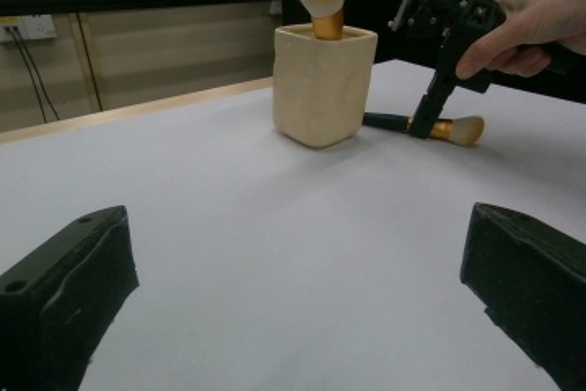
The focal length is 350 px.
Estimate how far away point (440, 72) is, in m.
0.338
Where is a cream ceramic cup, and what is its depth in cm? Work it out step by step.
Position in the image: (323, 69)
Edges: (321, 147), (326, 41)
Span in the image = √((326 - 321)² + (147 - 41)²) = 106 px
Real span ≈ 10.2 cm
Distance from the camera = focal length · real span / span in the image = 350 · 10.2 / 106 = 33.7 cm
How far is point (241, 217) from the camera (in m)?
0.276
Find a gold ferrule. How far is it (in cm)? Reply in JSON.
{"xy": [327, 26], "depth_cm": 30.1}
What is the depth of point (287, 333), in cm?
19.2
